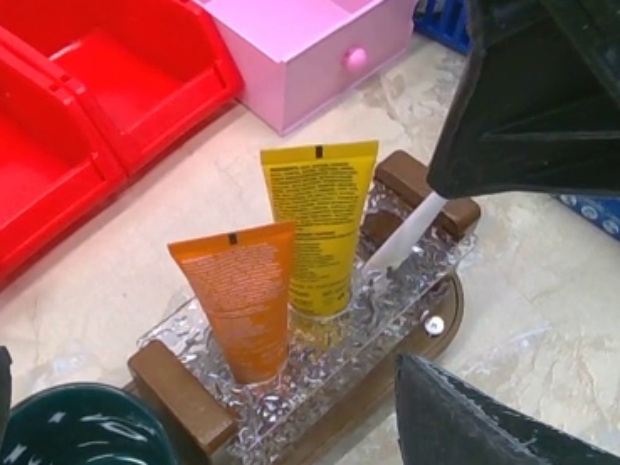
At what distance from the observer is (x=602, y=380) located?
1.364ft

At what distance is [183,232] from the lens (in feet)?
1.507

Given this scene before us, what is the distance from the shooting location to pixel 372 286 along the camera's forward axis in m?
0.336

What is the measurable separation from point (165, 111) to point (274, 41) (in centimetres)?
15.3

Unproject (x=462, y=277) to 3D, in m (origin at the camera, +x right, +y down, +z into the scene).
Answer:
(0.101, 0.031, 0.452)

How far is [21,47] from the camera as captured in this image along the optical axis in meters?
0.441

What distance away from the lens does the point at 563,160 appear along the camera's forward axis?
194mm

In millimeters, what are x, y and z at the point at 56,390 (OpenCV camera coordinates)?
(-110, 68, 271)

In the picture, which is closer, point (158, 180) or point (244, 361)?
point (244, 361)

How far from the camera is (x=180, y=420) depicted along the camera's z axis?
0.901 ft

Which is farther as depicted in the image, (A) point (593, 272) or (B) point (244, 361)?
(A) point (593, 272)

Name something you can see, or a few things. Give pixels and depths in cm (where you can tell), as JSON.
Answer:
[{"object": "white toothbrush", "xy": [407, 230]}, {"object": "dark brown tray", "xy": [360, 415], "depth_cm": 36.9}, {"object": "deep orange toothpaste", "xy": [239, 292], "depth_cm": 25.4}, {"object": "yellower toothpaste", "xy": [320, 219], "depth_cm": 28.2}]

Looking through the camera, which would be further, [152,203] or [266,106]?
[266,106]

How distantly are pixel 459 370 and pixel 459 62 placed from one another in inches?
11.14

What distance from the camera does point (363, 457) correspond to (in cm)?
37.7

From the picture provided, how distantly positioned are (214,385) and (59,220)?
0.190m

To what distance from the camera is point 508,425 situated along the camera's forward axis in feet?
0.334

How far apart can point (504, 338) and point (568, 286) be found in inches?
2.47
